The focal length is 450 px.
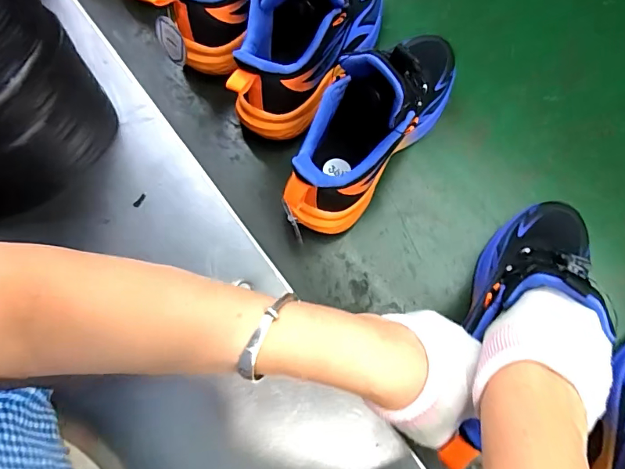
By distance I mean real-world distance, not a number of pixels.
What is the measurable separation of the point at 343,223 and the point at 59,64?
10.40 inches

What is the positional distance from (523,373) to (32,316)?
26.4 centimetres

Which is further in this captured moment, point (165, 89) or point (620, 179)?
point (165, 89)

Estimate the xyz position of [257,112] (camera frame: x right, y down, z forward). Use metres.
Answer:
(-0.052, -0.117, 0.422)

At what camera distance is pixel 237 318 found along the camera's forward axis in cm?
25.7

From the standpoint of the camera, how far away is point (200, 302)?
261 mm

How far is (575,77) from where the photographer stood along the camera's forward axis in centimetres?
46.3

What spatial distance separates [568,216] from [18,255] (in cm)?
41.3

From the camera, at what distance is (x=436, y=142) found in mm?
466

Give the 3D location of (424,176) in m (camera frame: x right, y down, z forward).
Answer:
(0.117, -0.061, 0.455)

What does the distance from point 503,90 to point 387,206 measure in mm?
190

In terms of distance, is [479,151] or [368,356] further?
[479,151]

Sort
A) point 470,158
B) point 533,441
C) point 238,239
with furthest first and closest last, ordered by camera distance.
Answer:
1. point 470,158
2. point 238,239
3. point 533,441

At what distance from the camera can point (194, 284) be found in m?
0.274

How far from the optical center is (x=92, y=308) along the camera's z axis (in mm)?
252

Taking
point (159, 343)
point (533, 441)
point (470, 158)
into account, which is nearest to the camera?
point (533, 441)

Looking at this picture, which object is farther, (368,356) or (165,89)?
(165,89)

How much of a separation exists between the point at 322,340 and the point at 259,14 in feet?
0.972

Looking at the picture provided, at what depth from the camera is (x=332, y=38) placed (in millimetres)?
406

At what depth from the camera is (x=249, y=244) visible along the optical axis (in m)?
0.414

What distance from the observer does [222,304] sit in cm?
26.1

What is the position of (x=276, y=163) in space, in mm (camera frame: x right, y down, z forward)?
(-37, -74, 460)

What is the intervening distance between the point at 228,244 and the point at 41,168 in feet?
0.553
